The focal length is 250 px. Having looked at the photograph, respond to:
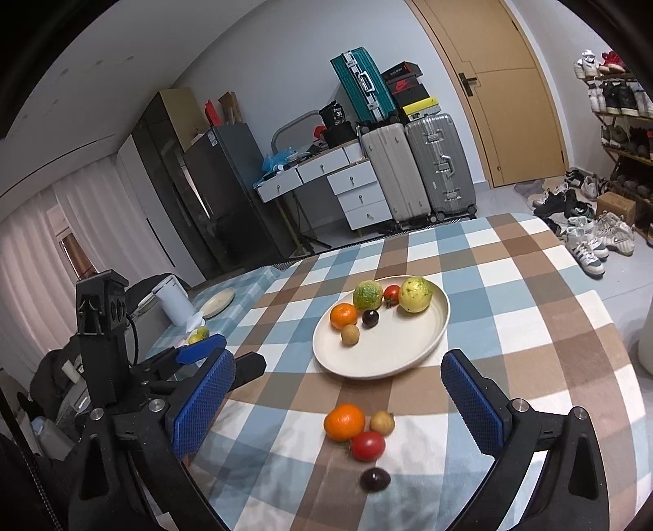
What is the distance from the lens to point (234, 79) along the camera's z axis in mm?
1789

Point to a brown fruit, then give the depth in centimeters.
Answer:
(382, 422), 21.1 centimeters

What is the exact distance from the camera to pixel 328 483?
19.0cm

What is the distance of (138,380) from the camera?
15.5cm

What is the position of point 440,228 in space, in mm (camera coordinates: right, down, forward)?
(245, -132, 556)

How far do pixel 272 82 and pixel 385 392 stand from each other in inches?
103.62

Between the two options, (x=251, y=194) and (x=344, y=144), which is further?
(x=251, y=194)

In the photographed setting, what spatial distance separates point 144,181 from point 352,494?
3.577m

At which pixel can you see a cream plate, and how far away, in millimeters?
(392, 360), 297 millimeters

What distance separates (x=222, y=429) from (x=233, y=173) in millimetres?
2110

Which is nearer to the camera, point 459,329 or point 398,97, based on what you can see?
point 459,329

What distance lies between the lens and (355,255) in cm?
62.9

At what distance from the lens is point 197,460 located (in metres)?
0.253

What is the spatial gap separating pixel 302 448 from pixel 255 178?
7.576ft

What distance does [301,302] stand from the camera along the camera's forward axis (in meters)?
0.537

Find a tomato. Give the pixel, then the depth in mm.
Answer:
(367,445), 191 mm

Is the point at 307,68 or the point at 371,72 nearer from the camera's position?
the point at 371,72

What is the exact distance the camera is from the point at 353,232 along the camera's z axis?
217.8cm

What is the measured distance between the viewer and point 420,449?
0.617 ft

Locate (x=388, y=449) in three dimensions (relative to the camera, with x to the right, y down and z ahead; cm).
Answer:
(4.9, 16.2, 20.2)

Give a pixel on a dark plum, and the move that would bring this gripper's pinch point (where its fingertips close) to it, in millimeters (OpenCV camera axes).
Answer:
(374, 479), offset (30, 130, 34)
